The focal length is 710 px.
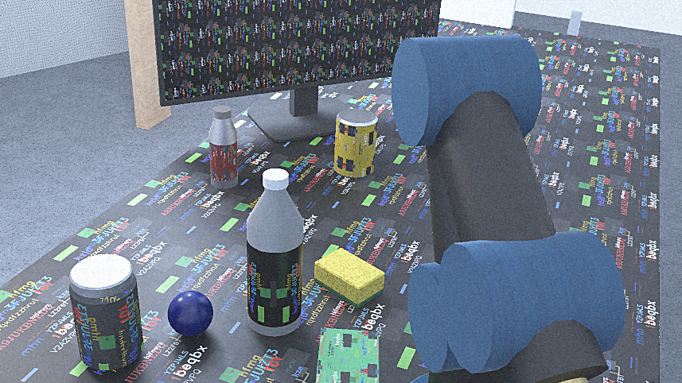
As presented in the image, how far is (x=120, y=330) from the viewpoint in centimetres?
81.3

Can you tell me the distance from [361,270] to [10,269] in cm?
158.4

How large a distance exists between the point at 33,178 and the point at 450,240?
2.365 m

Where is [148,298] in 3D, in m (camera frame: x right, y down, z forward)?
(-0.261, 0.145, 0.961)

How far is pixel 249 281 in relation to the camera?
887 millimetres

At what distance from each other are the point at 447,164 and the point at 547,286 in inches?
6.00

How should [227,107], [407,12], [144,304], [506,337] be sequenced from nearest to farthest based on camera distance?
[506,337]
[144,304]
[227,107]
[407,12]

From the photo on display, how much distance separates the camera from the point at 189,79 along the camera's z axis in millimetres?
1336

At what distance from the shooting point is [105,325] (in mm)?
800

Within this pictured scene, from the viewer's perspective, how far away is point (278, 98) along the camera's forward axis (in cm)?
159.9

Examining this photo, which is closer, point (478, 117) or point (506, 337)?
point (506, 337)

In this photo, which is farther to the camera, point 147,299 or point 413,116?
point 147,299

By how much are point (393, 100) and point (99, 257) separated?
1.281 ft

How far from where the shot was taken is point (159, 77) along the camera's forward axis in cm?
130.8

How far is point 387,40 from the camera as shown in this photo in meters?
1.495

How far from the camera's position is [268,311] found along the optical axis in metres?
0.888

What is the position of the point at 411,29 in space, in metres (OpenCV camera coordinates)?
(0.151, -0.346, 1.509)
